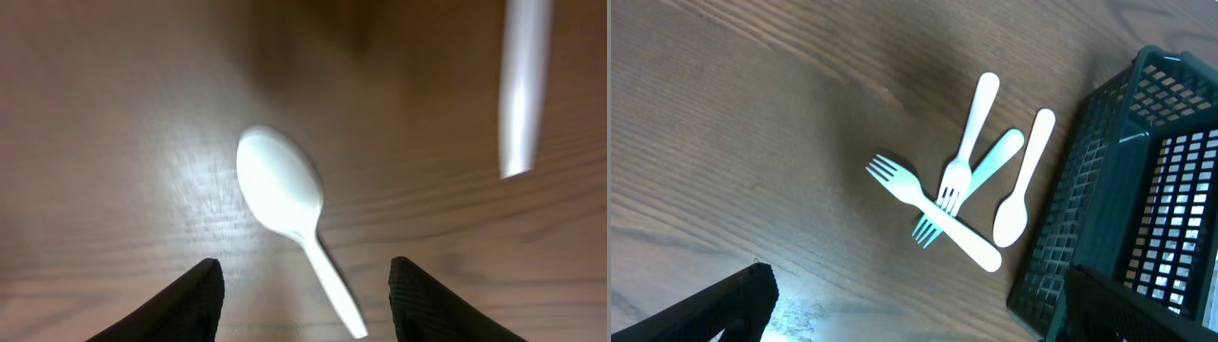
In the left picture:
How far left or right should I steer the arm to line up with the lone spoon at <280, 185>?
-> Left: 1.1 cm
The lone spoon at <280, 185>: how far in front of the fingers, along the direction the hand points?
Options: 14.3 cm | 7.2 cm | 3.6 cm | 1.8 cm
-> 7.2 cm
